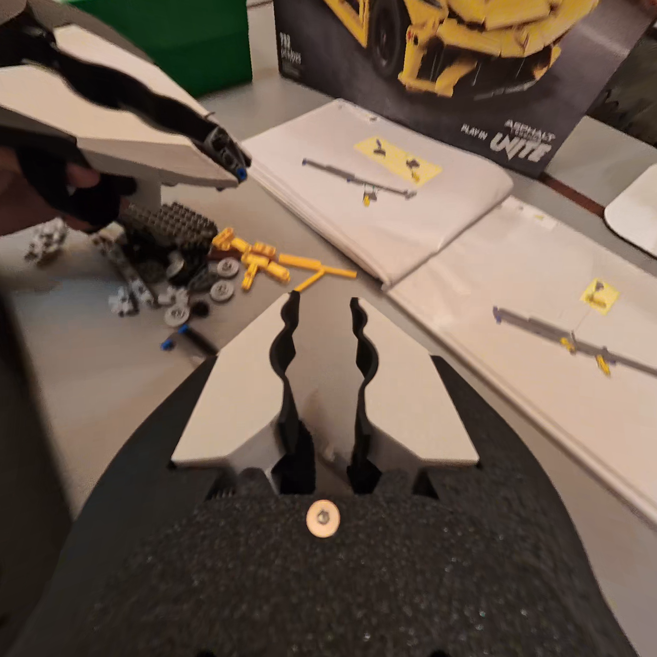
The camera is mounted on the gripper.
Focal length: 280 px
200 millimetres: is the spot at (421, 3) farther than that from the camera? yes
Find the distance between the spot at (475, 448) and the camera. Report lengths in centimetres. approximately 6.5 centimetres
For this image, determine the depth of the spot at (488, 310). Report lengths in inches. approximately 9.0 inches
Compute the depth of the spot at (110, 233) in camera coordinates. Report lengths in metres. approximately 0.262 metres
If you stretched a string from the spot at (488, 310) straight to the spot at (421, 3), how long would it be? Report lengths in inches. approximately 12.0 inches
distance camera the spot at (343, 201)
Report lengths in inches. approximately 11.2 inches
